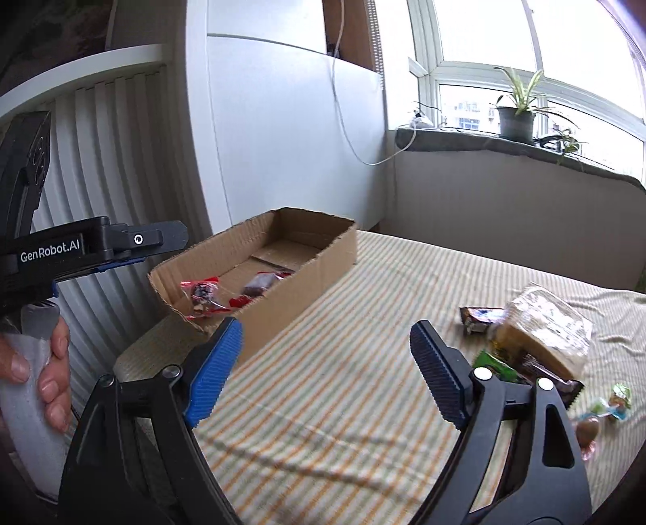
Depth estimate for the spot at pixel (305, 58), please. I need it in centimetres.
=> 39.1
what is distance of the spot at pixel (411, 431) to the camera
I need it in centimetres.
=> 14.4
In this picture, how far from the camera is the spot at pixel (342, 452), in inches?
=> 5.4
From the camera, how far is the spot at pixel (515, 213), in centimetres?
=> 58.0
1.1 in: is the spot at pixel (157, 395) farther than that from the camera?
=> yes
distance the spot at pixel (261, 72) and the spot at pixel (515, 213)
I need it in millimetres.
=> 751
